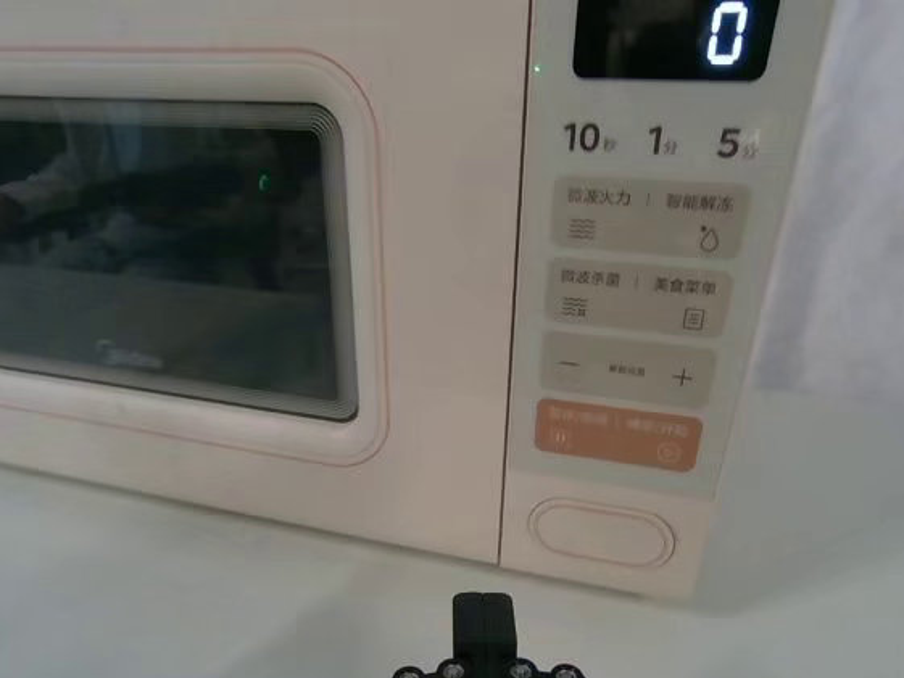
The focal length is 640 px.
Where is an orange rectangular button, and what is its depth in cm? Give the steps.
Position in the image: (619, 435)
Opposite edges: (536, 422), (699, 446)
Apparent size = √((699 − 536)² + (446 − 422)²) = 165 px
Physical size ≈ 5.9 cm
Distance from the camera = focal length × physical size ÷ apparent size = 640 × 5.9 ÷ 165 = 22.9 cm
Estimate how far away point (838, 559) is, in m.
0.306
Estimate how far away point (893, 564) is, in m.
0.303
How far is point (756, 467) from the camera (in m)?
0.374
